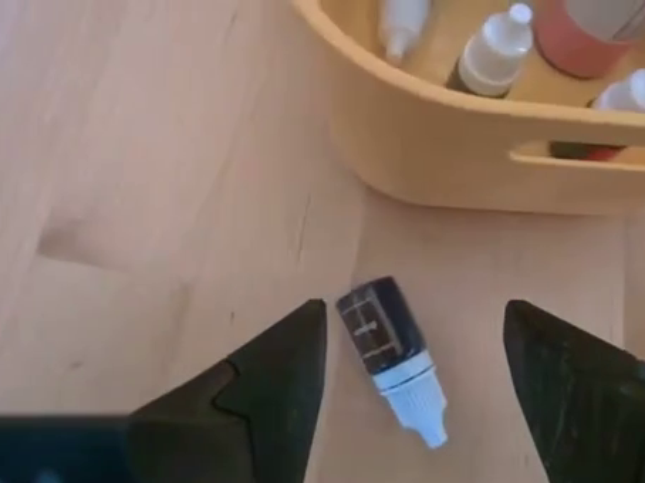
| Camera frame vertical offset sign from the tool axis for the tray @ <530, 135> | up |
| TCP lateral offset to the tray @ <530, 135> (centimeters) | right 2.1 |
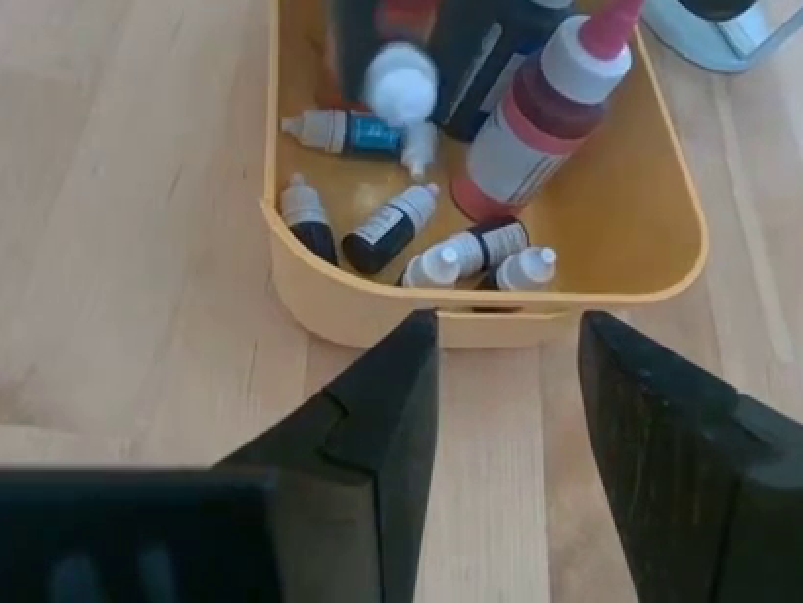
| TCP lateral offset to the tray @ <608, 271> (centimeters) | right 5.2 |
